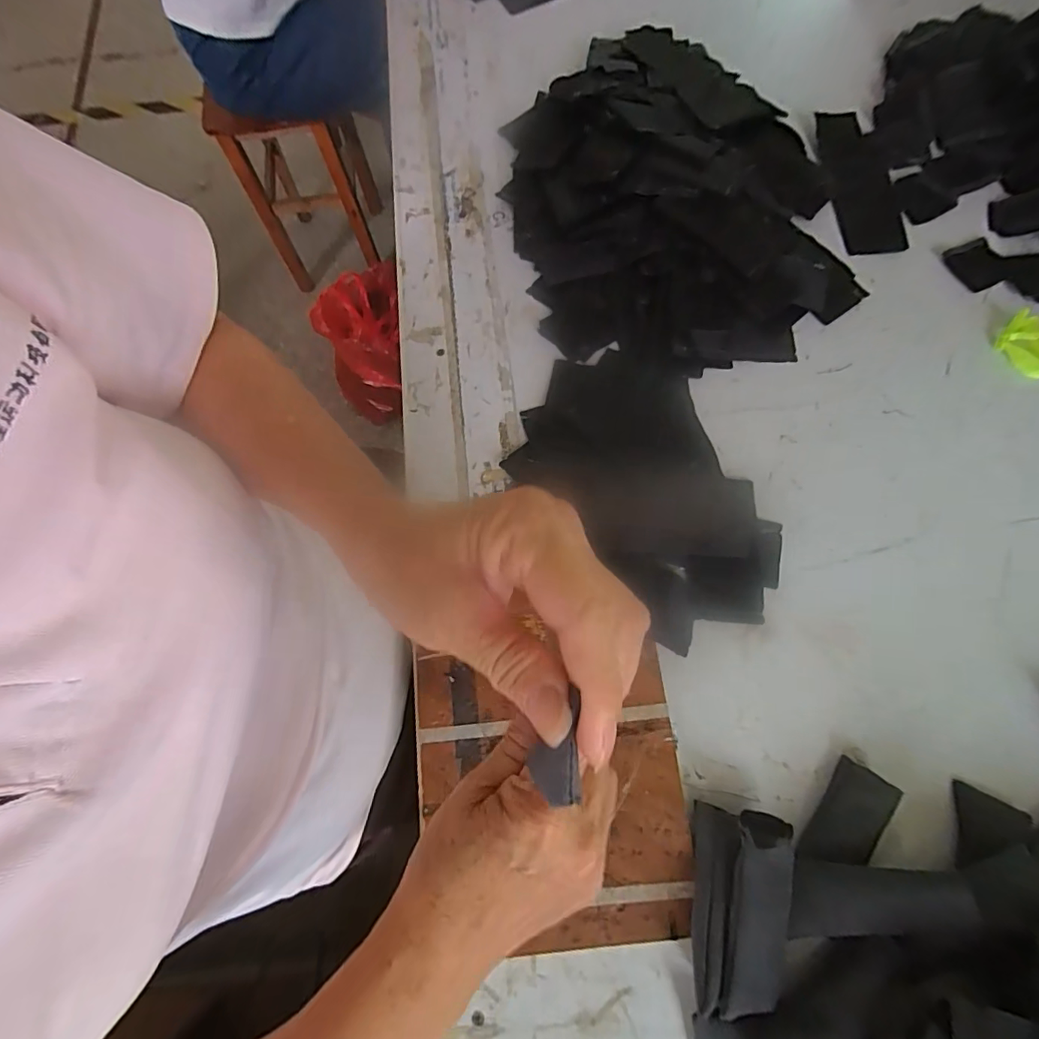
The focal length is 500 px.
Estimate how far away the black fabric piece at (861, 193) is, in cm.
49.8
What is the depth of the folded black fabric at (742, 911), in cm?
31.5
